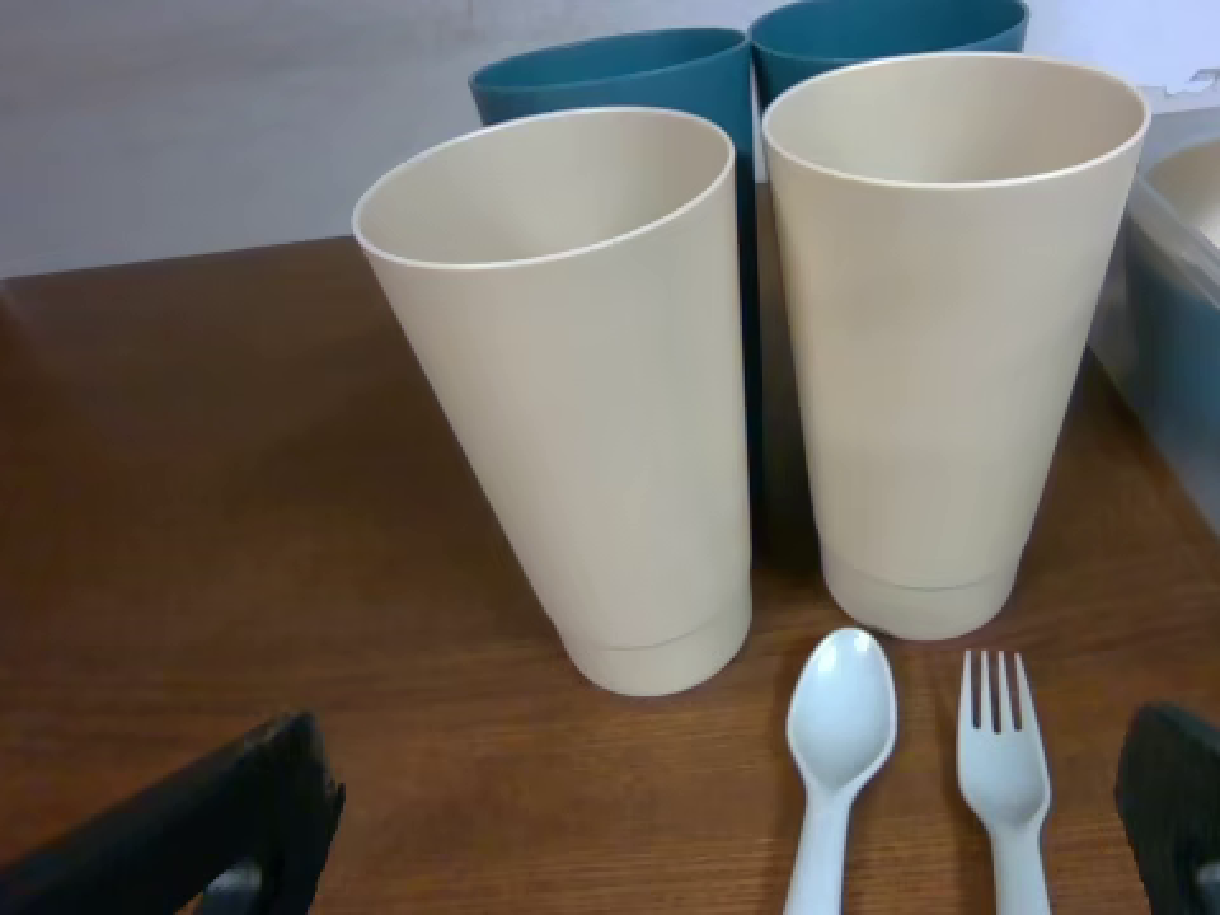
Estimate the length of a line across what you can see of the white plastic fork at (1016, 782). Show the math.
Real span ≈ 2.4 cm
Opposite edges: (962, 782), (1048, 782)
Span in the image = 1048 - 962 = 86 px
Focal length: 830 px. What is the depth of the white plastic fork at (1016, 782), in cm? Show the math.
Depth = focal length * real span / span in the image = 830 * 2.4 / 86 = 23.2 cm
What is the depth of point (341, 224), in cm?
60.7
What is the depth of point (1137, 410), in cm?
35.2
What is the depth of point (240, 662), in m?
0.31
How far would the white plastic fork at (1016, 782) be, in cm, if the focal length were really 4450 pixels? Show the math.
Depth = focal length * real span / span in the image = 4450 * 2.4 / 86 = 124.2 cm
